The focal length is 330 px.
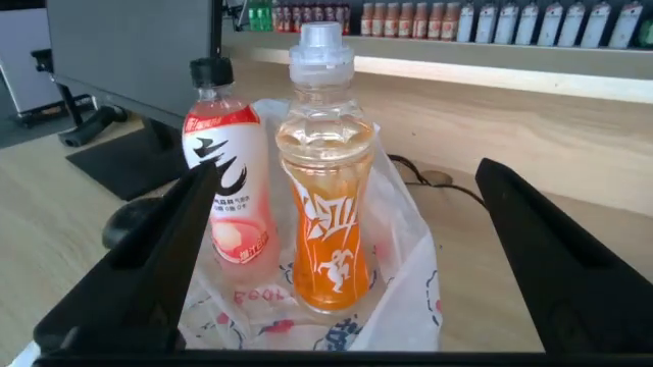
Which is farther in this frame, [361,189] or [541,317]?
[361,189]

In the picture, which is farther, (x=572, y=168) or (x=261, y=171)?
(x=572, y=168)

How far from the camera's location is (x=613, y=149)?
0.378 metres

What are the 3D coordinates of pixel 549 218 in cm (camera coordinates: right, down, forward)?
(6.0, 0.8, 9.1)

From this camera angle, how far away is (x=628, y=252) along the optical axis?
1.133ft

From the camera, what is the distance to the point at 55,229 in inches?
16.80

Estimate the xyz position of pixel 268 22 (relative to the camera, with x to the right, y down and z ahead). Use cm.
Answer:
(-35.7, -100.8, 204.8)

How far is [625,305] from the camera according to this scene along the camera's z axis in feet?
0.219

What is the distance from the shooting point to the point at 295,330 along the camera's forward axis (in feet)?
0.937

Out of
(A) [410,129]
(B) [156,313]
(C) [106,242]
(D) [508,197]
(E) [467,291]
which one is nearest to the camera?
(B) [156,313]

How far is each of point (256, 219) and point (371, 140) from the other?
0.427 feet

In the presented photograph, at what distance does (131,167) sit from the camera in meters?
0.541

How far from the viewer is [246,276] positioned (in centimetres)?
31.8

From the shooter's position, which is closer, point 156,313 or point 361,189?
point 156,313

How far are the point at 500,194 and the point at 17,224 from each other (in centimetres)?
57.2

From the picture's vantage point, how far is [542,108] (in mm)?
400

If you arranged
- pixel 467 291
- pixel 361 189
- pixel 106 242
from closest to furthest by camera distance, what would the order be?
pixel 361 189
pixel 467 291
pixel 106 242

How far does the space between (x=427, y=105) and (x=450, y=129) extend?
48 mm

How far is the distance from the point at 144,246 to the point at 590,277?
4.03 inches

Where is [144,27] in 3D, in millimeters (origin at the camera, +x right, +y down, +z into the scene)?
(-229, -201, 417)

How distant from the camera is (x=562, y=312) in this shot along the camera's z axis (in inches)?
3.17

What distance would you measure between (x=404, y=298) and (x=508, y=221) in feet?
0.548

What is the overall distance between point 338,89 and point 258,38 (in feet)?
1.397
